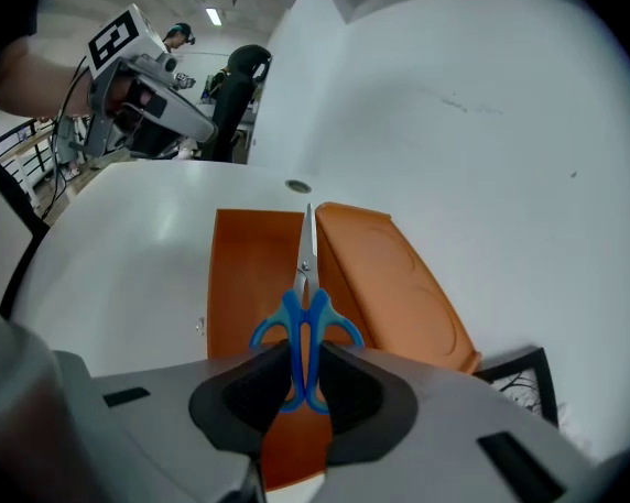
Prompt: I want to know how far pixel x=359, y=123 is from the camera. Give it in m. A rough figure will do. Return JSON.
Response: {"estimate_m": 0.35}

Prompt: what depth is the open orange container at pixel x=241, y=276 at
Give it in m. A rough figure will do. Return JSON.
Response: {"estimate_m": 0.19}

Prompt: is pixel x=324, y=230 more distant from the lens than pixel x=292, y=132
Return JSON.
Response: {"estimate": false}

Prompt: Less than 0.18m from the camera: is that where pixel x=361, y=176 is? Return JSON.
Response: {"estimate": false}

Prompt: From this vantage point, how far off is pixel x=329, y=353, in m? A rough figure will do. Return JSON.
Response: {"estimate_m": 0.09}

